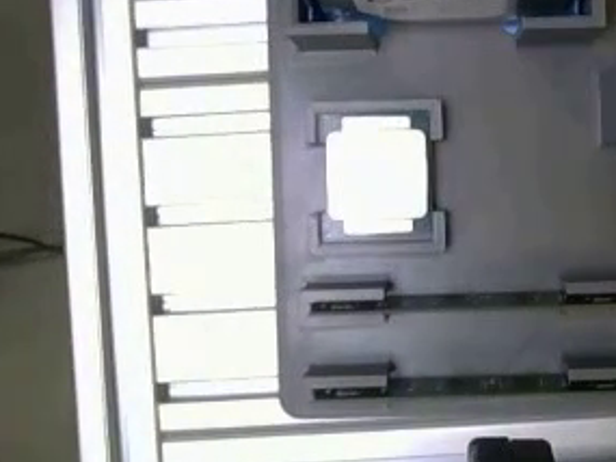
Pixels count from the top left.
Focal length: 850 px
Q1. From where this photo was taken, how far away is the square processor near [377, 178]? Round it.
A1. ~36 cm.

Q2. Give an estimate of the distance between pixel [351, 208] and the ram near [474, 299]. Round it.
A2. ~7 cm.

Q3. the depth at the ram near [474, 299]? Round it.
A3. ~36 cm.

